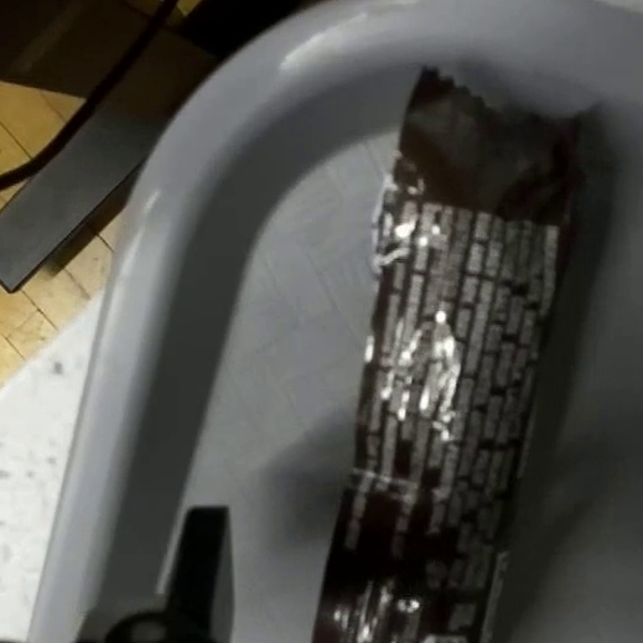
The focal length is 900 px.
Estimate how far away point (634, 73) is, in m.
0.135
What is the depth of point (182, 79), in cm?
82.0
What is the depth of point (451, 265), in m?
0.134
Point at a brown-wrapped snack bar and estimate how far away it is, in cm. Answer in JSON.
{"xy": [486, 180], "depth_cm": 13.3}
